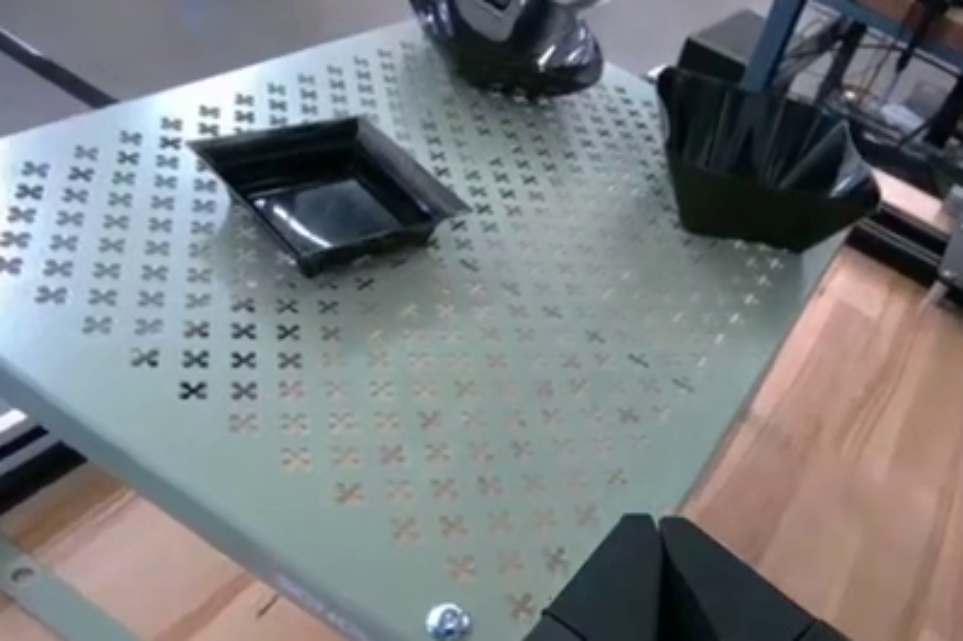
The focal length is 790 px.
**If I pad the canvas so the square plate seen at [323, 187] ends up centred, which side needs the extra padding, left or right?**
Left

**If the picture stays fixed, which way must the frame move to put the square plate seen at [323, 187] in the centre, right or left?**
Left

